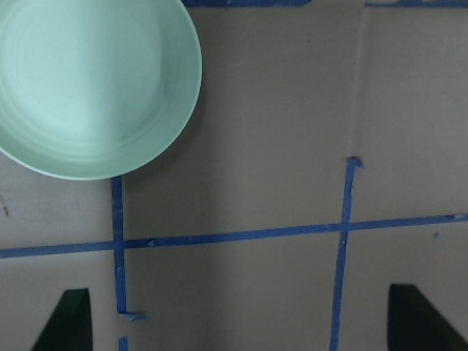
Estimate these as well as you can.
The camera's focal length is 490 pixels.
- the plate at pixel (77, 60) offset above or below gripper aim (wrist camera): Up by 0.084 meters
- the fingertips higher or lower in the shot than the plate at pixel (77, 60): Lower
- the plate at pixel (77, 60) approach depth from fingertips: 0.277 meters
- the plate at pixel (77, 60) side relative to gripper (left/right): Left
